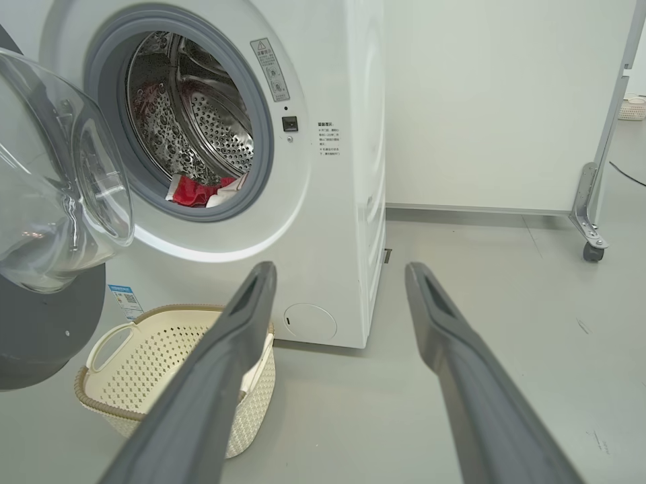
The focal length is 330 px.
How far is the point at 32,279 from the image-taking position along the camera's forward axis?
0.343 m

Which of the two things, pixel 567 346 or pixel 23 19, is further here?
pixel 567 346

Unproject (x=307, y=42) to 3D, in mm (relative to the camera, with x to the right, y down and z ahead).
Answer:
(-18, -237, 417)

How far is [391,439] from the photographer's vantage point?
52.3 centimetres

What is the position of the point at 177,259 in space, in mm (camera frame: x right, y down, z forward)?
(-277, 34, 646)

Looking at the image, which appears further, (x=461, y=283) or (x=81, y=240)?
(x=461, y=283)

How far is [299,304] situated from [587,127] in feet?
2.897

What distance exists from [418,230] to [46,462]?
1080 mm

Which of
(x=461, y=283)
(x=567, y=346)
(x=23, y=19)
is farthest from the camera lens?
(x=461, y=283)

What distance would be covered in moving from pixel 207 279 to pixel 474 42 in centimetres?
84.3

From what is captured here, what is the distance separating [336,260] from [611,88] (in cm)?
83.7

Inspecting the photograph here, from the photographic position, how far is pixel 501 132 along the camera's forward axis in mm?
939

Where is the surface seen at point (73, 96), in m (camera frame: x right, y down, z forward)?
(-0.314, -0.183, 0.435)

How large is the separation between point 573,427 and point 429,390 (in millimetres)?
231

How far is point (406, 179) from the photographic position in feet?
3.524

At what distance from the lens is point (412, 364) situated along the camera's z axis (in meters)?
0.652

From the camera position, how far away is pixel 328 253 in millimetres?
558

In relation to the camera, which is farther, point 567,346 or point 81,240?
point 567,346

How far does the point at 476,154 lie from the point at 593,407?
27.55 inches

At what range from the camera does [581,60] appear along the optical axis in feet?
2.645

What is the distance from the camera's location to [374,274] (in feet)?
2.483

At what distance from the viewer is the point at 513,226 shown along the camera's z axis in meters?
1.120

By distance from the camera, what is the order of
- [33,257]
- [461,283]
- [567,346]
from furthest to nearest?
[461,283], [567,346], [33,257]
